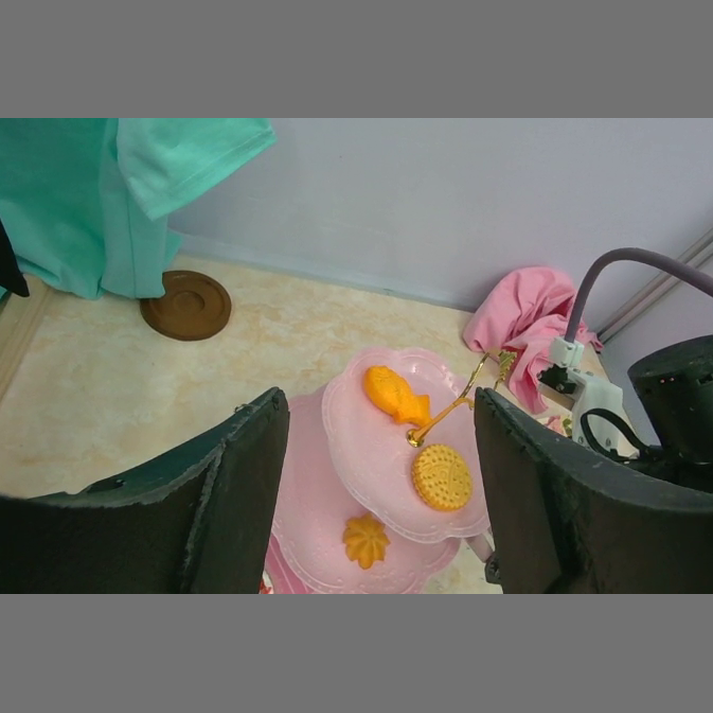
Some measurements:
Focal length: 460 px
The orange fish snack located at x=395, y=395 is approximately 3.0 cm in width.
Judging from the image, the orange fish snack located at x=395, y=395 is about 6.1 cm long.
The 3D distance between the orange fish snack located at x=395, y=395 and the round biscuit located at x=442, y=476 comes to 6.7 cm.
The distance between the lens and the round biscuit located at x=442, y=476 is 32.7 cm.
